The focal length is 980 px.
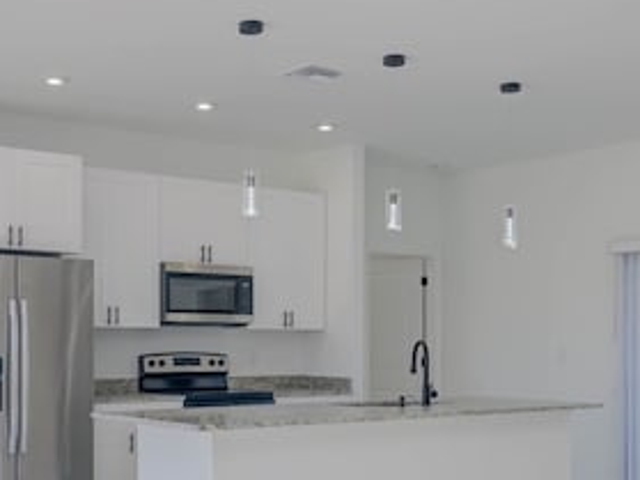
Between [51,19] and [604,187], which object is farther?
[604,187]

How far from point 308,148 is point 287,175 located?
29 cm

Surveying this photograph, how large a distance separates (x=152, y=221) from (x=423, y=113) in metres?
1.93

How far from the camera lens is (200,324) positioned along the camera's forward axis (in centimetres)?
681

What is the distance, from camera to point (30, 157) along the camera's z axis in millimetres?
5853

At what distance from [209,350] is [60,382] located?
1.75 m

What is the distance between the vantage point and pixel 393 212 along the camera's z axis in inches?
197

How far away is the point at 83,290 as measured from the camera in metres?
5.74

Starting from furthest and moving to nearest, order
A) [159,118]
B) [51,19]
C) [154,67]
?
[159,118] > [154,67] > [51,19]

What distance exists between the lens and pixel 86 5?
171 inches

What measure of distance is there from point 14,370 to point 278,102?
7.48ft

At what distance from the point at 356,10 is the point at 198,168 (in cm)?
305

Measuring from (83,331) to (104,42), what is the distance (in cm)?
177

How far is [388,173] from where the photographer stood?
829cm

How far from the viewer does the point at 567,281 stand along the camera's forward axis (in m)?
7.84

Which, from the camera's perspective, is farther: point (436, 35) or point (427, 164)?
point (427, 164)

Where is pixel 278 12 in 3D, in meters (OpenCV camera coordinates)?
(-0.19, -1.01, 4.49)

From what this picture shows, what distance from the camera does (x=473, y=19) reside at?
4.62 metres

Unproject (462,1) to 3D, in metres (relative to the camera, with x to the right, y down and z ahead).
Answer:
(0.60, -1.02, 4.39)

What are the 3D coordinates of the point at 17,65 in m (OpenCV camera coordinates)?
(-1.63, -0.93, 5.22)

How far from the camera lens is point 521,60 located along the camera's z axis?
5306 millimetres

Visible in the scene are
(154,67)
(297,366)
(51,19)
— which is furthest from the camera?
(297,366)

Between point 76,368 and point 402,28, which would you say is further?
point 76,368
